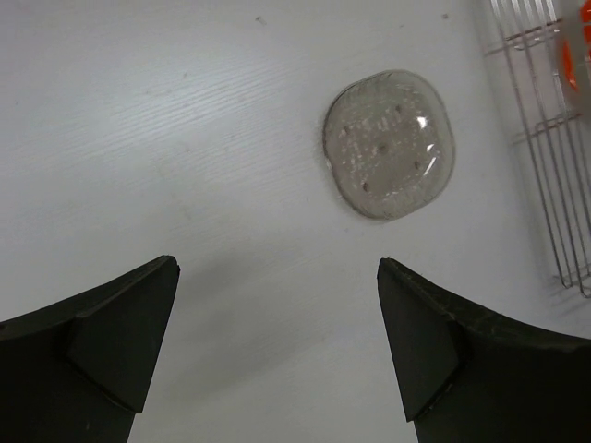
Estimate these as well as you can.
(1) Order point (155, 223) and point (580, 151) by distance to the camera: which is closest?
Solution: Between point (580, 151) and point (155, 223), the nearer to the camera turns out to be point (155, 223).
(2) Am I right that point (115, 26) is closer to the camera than point (331, 300), or not?
Solution: yes
(3) I'd like to know the distance between point (458, 194) and point (115, 26). Roughly is fine.
Solution: The straight-line distance between point (458, 194) and point (115, 26) is 386 mm.
(4) Depth ordering question: point (214, 175) in front of point (419, 169) relative to the camera?
Solution: yes
